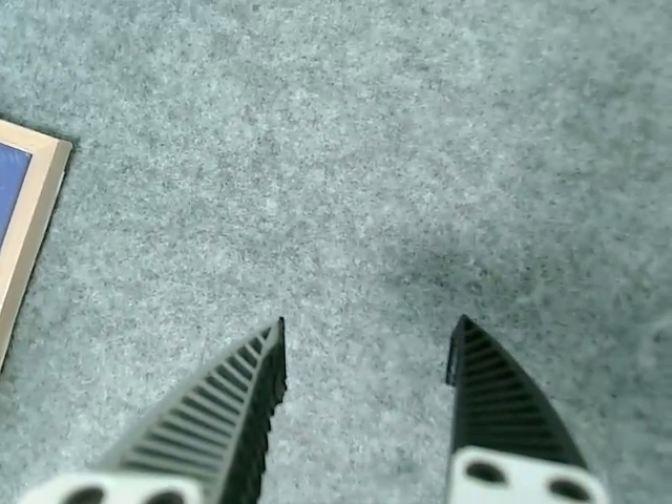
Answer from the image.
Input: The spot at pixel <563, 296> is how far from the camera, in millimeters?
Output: Seen from the camera, the spot at pixel <563, 296> lies at a depth of 164 mm.
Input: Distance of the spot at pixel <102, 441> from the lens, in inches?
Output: The spot at pixel <102, 441> has a depth from the camera of 7.4 in.
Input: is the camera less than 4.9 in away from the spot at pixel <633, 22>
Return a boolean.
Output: false
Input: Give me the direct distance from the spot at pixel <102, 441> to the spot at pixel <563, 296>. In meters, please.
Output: Measured in 3D, the distance from the spot at pixel <102, 441> to the spot at pixel <563, 296> is 0.180 m.
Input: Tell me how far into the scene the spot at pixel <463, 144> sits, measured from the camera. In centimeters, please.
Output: Measured from the camera, the spot at pixel <463, 144> is 16.7 cm away.
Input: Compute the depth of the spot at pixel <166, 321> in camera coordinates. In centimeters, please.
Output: Measured from the camera, the spot at pixel <166, 321> is 18.3 cm away.
